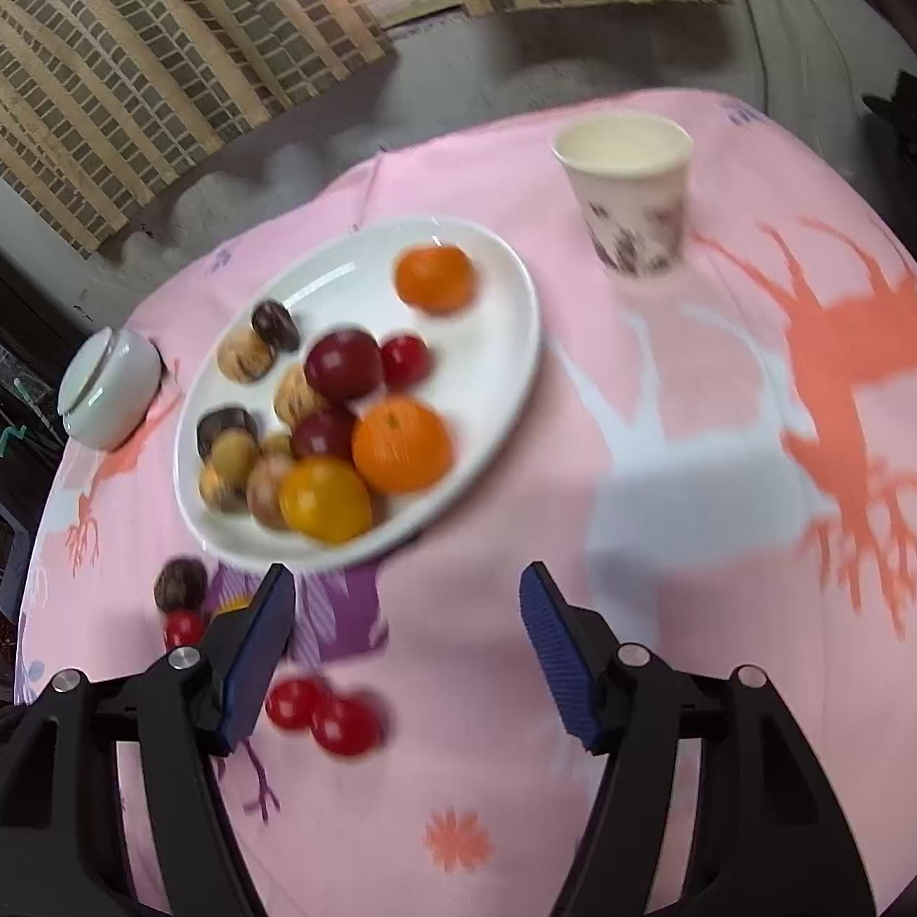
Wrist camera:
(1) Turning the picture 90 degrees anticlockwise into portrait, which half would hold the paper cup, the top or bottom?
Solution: top
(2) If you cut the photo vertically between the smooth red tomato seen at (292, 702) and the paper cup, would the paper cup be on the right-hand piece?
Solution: yes
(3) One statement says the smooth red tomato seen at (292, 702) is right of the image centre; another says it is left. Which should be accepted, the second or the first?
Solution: the second
